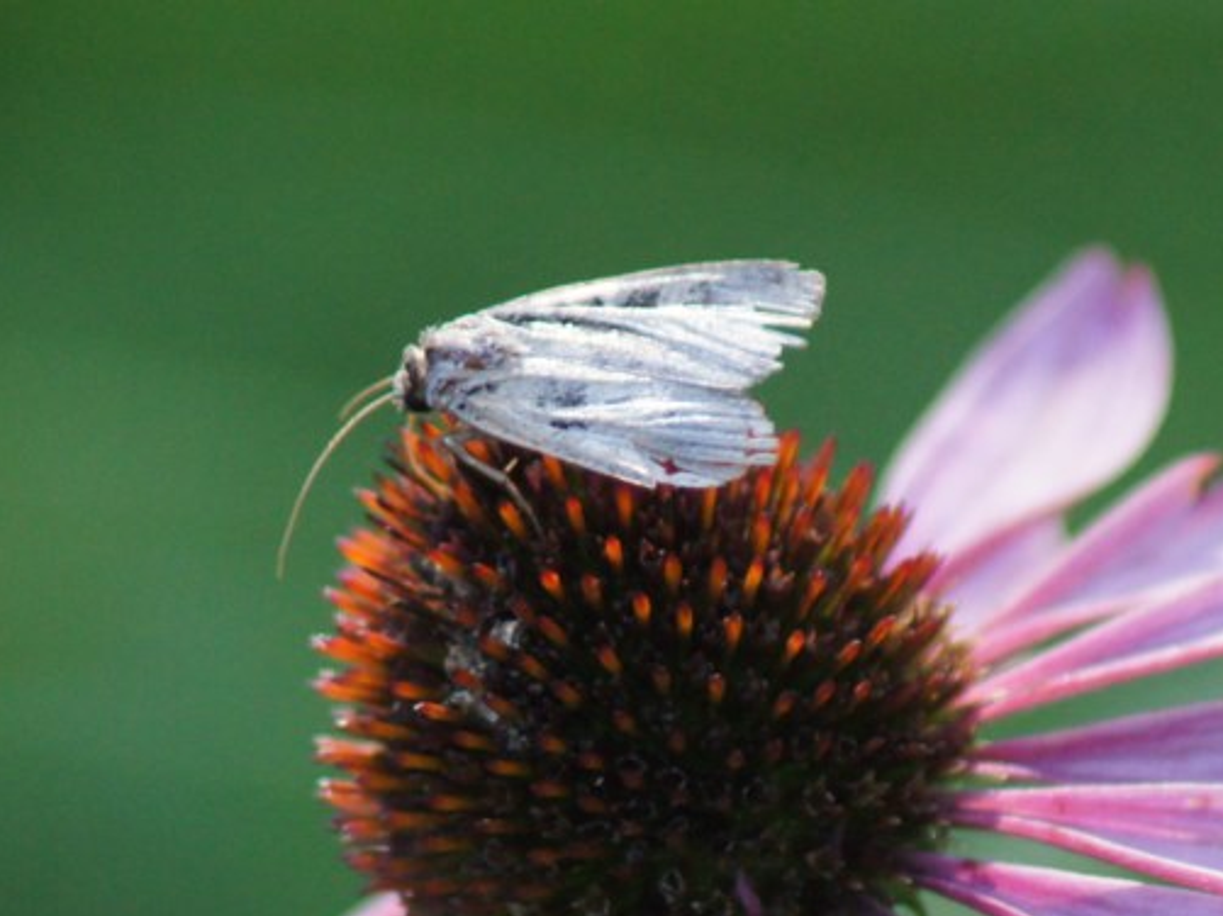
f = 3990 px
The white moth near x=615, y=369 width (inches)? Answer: About 0.4 inches
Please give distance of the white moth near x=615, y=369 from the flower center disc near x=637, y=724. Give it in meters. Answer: About 0.020 meters
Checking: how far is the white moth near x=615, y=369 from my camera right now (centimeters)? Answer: About 19.4 centimeters
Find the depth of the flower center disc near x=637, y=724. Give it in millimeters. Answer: About 205 millimeters
